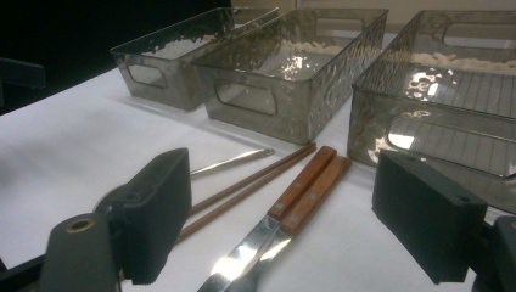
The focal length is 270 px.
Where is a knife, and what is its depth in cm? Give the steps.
Location: (310, 203)
Edges: (282, 219), (298, 232)
Size in the image = sqrt((298 - 282)^2 + (232 - 219)^2) = 21 px
Real size ≈ 1.5 cm
Depth = focal length * real size / size in the image = 270 * 1.5 / 21 = 19.3 cm
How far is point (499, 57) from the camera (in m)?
0.342
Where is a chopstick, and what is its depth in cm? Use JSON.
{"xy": [276, 168], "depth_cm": 26.1}
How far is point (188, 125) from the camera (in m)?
0.346
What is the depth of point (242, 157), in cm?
28.0
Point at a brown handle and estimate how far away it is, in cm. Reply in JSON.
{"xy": [298, 217], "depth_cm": 20.0}
